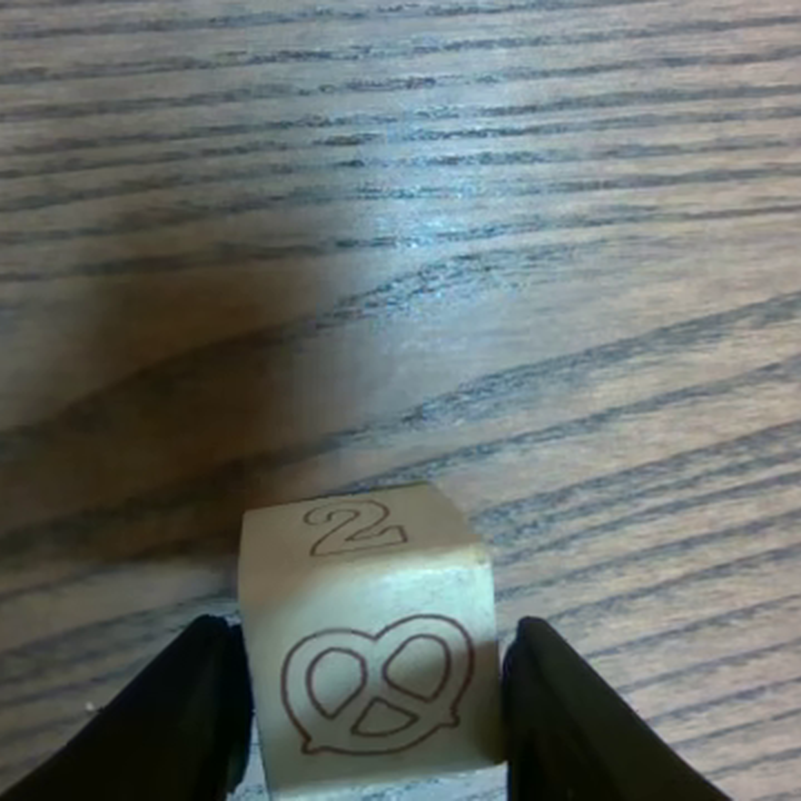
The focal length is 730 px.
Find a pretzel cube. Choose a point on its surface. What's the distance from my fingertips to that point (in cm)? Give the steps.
Where the fingertips would meet: pixel (346, 658), depth ≈ 9.5 cm
Pretzel cube: pixel (363, 566), depth ≈ 8.7 cm
Ahead = object depth - fingertip depth = 8.7 - 9.5 = -0.8 cm
Right of the fingertips ≈ 0.2 cm
Down from the fingertips ≈ -1.4 cm
Distance = √(ahead² + right² + down²) = √((-0.8)² + 0.2² + (-1.4)²) = 1.6 cm
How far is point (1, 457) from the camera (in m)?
0.11
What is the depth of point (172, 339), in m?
0.11
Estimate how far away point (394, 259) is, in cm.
10.9
